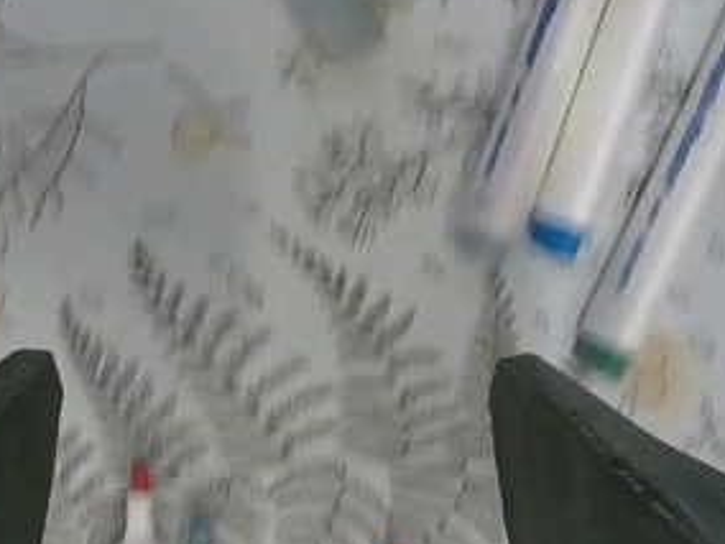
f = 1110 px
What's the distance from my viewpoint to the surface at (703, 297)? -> Close to 23.8 centimeters.
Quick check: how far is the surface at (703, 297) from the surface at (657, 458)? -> It's about 14.0 centimeters.
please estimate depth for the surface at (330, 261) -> Somewhere near 23.1 centimeters.
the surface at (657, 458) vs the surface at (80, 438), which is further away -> It would be the surface at (80, 438).
